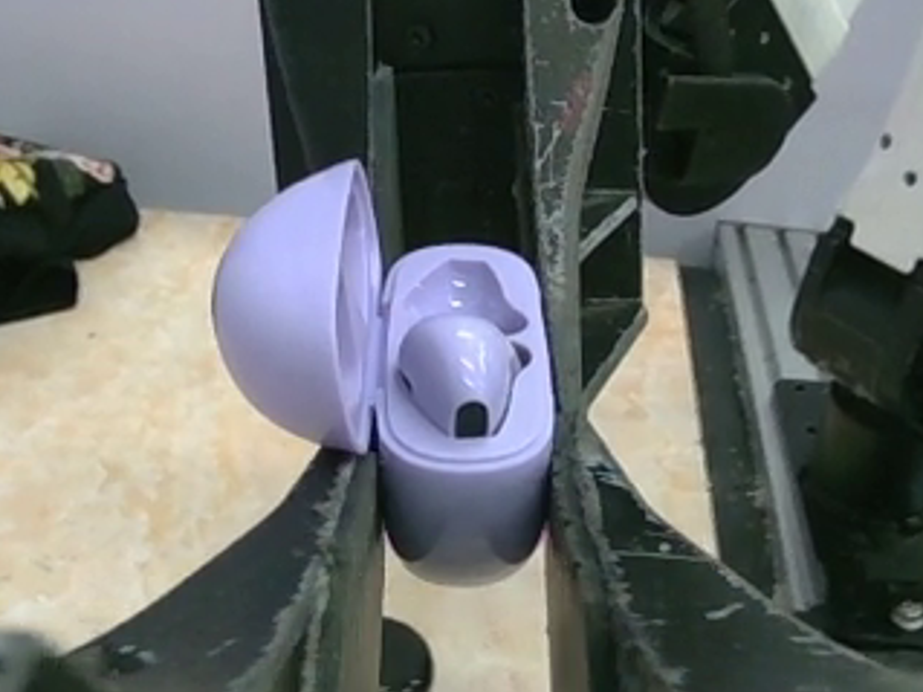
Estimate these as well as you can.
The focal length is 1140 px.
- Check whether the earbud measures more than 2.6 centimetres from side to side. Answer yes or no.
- no
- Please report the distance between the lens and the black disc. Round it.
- Somewhere near 45 centimetres.
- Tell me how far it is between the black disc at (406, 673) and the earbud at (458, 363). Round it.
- Best guess: 35 centimetres.
